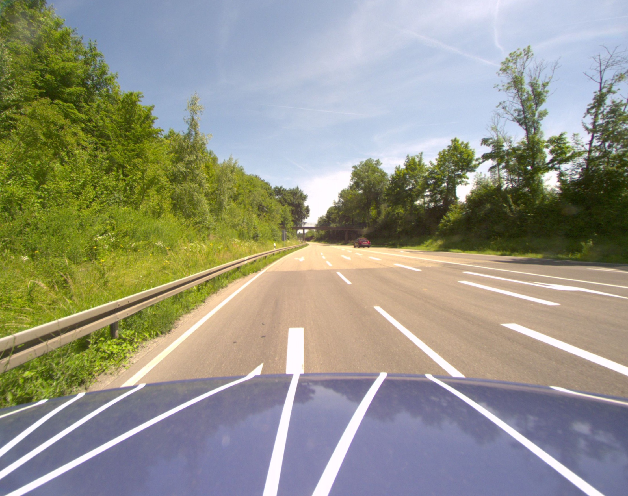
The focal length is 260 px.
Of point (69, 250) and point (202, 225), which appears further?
point (202, 225)

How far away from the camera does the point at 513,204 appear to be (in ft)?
81.5

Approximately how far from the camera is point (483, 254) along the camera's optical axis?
22.7m

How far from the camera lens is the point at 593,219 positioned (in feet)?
60.7

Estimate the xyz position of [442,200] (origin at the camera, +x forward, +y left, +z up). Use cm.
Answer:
(3770, -1791, 667)

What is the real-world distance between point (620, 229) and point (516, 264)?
928cm

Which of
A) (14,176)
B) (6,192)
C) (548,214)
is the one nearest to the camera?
(6,192)

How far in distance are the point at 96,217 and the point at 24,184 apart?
3160 mm

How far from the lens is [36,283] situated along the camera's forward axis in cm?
566

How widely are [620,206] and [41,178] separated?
30399 millimetres

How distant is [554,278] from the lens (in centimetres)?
956

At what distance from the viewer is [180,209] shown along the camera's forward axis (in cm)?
2037

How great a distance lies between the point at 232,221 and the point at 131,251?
2237 cm

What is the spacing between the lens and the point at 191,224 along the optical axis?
18.7m

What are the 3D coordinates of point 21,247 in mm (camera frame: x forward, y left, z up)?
(6750, 8323, 1)

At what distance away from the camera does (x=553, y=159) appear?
2220 centimetres

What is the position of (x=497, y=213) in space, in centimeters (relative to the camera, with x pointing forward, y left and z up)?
(2629, -1764, 332)

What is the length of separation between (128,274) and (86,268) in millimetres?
1259

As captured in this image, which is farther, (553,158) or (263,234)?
(263,234)

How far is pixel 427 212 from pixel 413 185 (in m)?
5.16

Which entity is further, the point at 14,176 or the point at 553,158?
the point at 553,158

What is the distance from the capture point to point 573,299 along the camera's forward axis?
261 inches

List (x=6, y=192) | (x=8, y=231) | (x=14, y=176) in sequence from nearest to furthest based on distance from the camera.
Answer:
(x=8, y=231), (x=6, y=192), (x=14, y=176)
